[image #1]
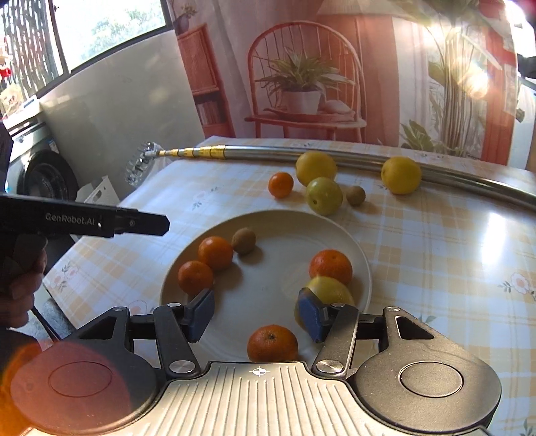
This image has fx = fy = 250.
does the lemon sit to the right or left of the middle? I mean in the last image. Right.
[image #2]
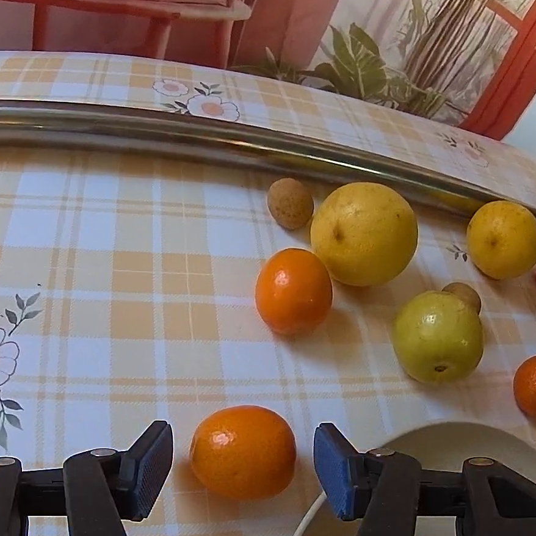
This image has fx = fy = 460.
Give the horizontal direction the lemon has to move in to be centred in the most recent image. Left.
